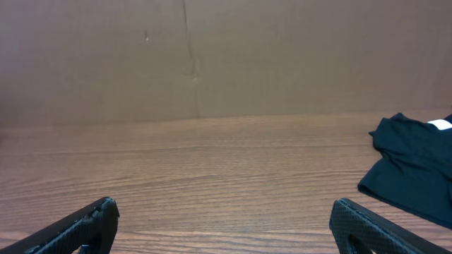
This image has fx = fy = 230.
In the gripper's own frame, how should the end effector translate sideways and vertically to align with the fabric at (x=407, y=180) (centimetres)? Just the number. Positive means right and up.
[28.8, -15.6]

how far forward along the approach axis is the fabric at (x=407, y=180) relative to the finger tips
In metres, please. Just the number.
0.221

